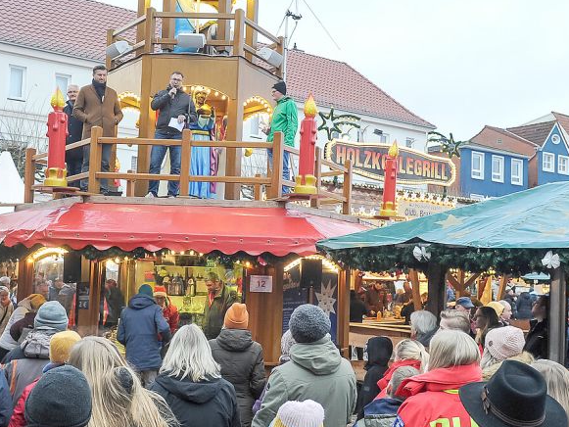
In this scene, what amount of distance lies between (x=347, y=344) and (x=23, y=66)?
2490 centimetres

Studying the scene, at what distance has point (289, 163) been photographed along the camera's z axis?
1268 cm

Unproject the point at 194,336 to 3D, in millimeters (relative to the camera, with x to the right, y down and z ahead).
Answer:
(-550, 750, 4572)

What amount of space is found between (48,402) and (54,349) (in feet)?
6.90

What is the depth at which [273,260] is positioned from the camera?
10.7m

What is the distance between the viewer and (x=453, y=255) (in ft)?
23.9

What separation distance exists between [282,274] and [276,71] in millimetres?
4456

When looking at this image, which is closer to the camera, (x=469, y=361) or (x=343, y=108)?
(x=469, y=361)

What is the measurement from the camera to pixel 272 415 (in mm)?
4881

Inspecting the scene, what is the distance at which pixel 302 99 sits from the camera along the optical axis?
130ft

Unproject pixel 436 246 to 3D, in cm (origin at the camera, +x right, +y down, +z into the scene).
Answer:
(149, 32, 745)

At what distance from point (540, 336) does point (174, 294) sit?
19.4 feet

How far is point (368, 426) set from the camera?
4.22 meters

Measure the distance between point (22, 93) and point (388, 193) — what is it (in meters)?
24.1

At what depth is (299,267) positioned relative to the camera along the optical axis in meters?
11.9

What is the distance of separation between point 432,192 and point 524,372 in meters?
24.9

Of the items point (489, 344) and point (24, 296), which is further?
point (24, 296)

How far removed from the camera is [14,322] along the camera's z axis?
8939mm

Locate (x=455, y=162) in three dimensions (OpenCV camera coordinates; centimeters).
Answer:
(641, -192, 2850)

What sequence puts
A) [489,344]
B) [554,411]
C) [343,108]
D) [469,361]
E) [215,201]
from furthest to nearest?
[343,108]
[215,201]
[489,344]
[469,361]
[554,411]

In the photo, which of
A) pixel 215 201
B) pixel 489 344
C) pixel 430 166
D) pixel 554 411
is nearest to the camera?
pixel 554 411

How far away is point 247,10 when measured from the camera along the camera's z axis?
13.5 metres

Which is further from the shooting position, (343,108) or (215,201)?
(343,108)
